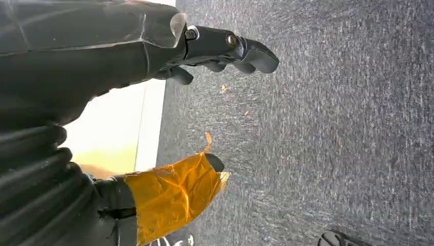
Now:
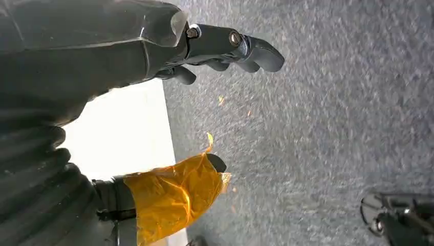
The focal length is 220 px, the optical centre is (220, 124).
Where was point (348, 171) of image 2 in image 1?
[321, 203]
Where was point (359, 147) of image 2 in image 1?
[338, 187]
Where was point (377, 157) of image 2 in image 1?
[351, 201]
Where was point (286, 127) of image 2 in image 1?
[277, 140]
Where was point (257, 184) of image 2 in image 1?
[232, 182]
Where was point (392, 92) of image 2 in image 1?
[389, 148]
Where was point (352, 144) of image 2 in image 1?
[333, 181]
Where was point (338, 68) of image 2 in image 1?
[347, 104]
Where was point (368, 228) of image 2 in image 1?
out of view
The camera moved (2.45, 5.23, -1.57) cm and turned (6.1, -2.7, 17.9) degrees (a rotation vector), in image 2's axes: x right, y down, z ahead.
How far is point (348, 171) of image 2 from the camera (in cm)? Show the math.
In image 1: (321, 203)
Lens distortion: small
With the camera's turn undone = (321, 203) rotated by (-6.1, 2.7, -17.9) degrees = (362, 193)
Parallax in y = 193 - 171 = 22 px
Pixels from centre = 193 - 124 = 69 px
Depth = (focal length · move down - pixels from centre · move ahead) / parallax = (220 · 5.23 - 69 · (-1.57)) / 22 = (1150.6 - (-108.33)) / 22 = 1258.93 / 22 = 57.2 cm
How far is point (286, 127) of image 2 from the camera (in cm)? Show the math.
In image 1: (277, 140)
Lens distortion: small
With the camera's turn undone = (277, 140) rotated by (-6.1, 2.7, -17.9) degrees = (295, 143)
Parallax in y = 143 - 127 = 16 px
Pixels from centre = 143 - 124 = 19 px
Depth = (focal length · move down - pixels from centre · move ahead) / parallax = (220 · 5.23 - 19 · (-1.57)) / 16 = (1150.6 - (-29.83)) / 16 = 1180.43 / 16 = 73.8 cm
